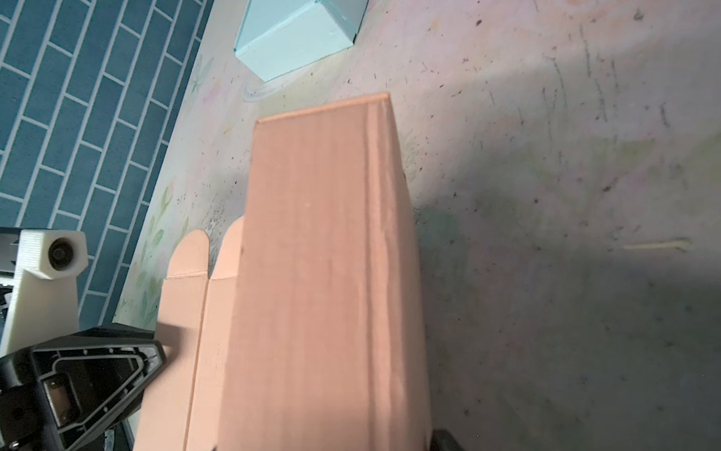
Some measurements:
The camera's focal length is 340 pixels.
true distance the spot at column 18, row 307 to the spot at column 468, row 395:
27.3 cm.
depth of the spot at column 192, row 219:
43.7 cm.
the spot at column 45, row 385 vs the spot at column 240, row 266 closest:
The spot at column 240, row 266.
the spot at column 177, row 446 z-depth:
18.9 cm.
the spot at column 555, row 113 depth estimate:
16.0 cm.
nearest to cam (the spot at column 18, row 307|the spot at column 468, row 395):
The spot at column 468, row 395.
